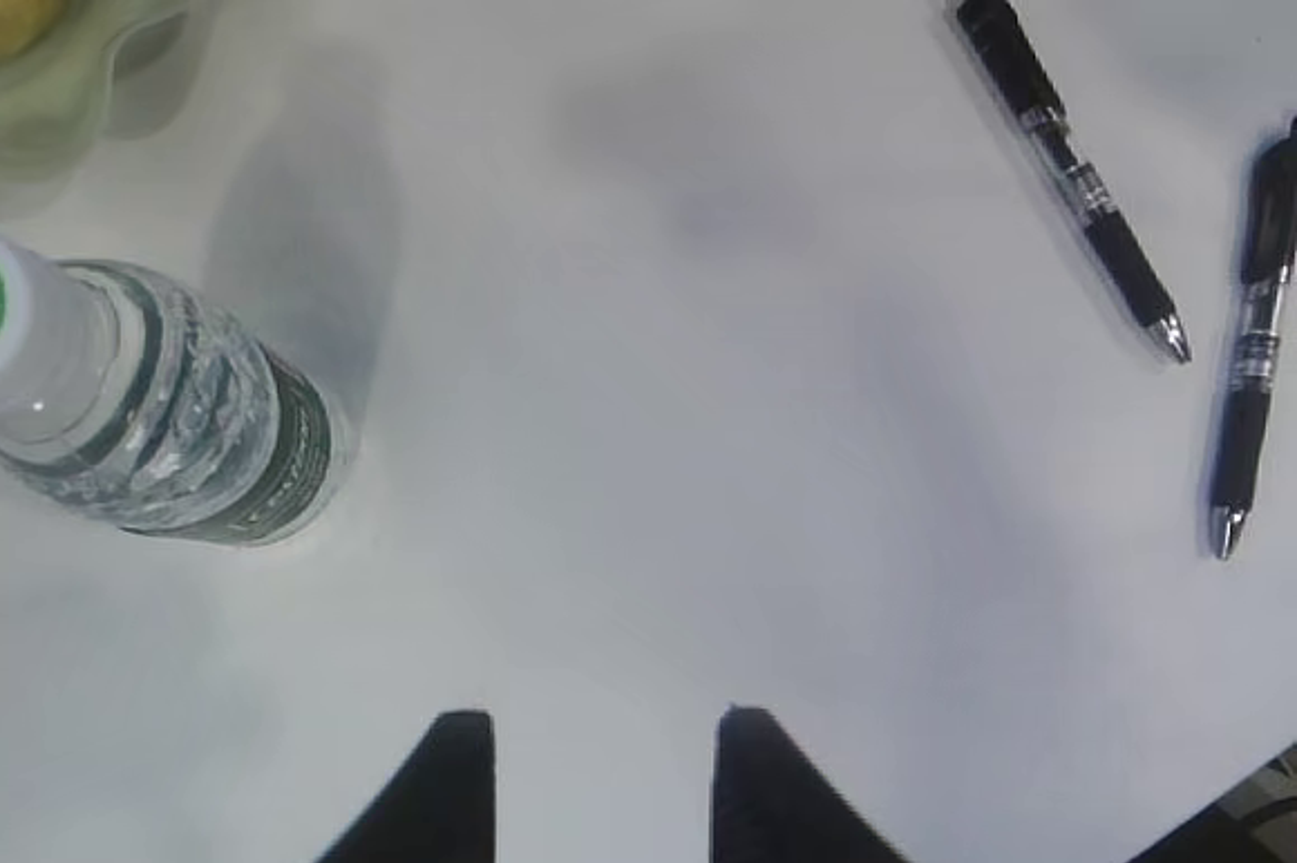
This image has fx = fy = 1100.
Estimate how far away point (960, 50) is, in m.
0.376
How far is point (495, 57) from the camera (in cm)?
38.0
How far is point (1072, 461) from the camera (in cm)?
36.3
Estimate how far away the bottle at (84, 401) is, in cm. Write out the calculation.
Physical span ≈ 5.5 cm
Endpoints: (34, 487), (159, 275)
Apparent span = √((159 - 34)² + (487 - 275)²) = 246 px
Distance from the camera = focal length · physical span / apparent span = 1100 · 5.5 / 246 = 24.6 cm
